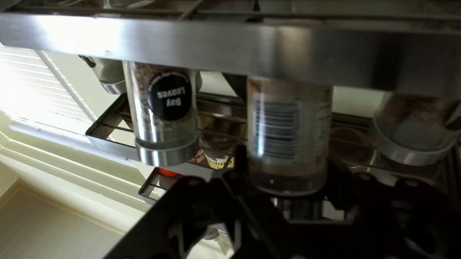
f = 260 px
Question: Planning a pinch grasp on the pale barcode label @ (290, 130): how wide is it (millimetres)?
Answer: Approximately 21 mm.

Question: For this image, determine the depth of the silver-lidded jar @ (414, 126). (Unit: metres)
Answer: Looks like 0.142 m.

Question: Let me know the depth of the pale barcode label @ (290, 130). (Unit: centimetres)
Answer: 11.8 cm from the camera.

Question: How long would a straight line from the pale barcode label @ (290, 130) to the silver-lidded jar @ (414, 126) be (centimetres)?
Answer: Just about 7.5 cm.

